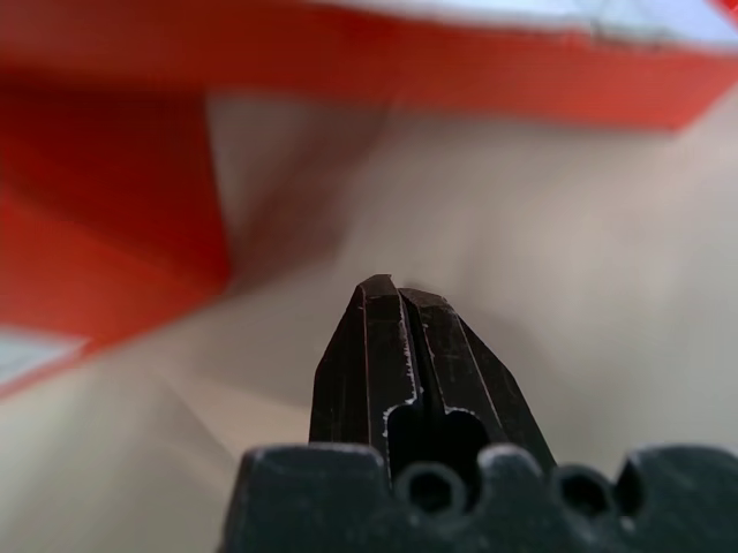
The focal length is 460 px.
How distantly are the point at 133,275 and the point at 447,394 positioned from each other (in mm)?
63

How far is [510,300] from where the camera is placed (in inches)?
4.20

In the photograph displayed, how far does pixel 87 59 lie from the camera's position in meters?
0.072

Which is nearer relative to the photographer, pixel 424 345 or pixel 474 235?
pixel 424 345

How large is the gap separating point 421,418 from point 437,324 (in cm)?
1.7

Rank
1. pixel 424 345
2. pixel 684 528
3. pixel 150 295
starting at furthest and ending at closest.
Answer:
pixel 150 295 > pixel 424 345 > pixel 684 528

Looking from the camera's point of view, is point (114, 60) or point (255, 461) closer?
point (255, 461)

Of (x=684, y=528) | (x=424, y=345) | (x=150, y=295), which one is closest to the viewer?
(x=684, y=528)

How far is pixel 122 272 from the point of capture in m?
0.086

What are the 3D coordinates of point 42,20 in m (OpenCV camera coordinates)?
(-0.048, -0.039, 0.067)

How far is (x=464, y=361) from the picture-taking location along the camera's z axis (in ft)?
0.222

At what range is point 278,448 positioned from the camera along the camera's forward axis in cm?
5.1

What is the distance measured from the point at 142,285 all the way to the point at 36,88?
1.49 inches

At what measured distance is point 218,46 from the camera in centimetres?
8.0

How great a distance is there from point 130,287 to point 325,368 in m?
0.047

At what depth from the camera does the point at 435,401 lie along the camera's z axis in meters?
0.063

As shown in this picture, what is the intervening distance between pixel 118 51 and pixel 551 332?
4.07 inches

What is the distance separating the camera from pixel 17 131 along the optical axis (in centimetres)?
7.7

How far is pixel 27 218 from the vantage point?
0.069 metres

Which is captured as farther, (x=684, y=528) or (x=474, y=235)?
(x=474, y=235)

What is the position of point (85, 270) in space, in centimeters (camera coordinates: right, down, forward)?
(-5.3, -0.1, 8.6)

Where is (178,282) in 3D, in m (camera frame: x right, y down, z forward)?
(-0.038, 0.001, 0.092)
